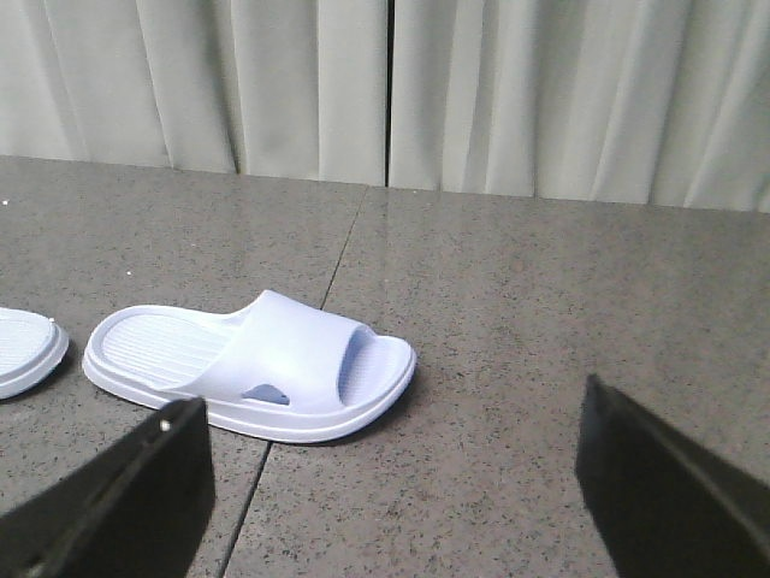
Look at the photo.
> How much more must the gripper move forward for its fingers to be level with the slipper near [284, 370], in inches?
Around 9.8 in.
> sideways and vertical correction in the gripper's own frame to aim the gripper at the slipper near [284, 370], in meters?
Left 0.069 m and down 0.127 m.
